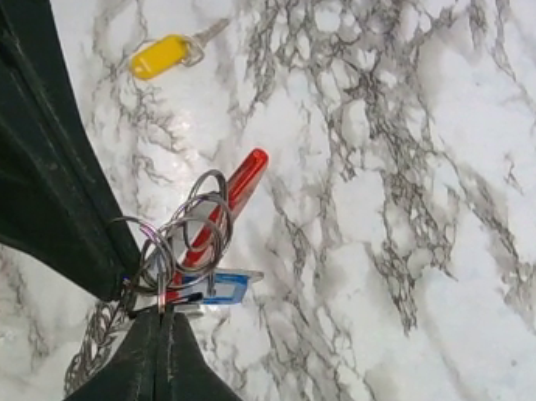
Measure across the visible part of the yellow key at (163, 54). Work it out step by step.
Actual span: about 4.9 cm
Endpoints: (131, 71), (187, 43)
Span in the image = sqrt((187 - 131)^2 + (71 - 43)^2) = 63 px
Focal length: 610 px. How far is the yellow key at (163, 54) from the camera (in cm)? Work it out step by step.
Distance = focal length * actual span / span in the image = 610 * 4.9 / 63 = 47.4 cm
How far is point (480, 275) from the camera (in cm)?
45.5
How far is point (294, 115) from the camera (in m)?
0.47
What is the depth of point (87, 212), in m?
0.16
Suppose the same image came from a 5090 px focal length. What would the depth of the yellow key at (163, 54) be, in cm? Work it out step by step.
Distance = focal length * actual span / span in the image = 5090 * 4.9 / 63 = 395.9 cm
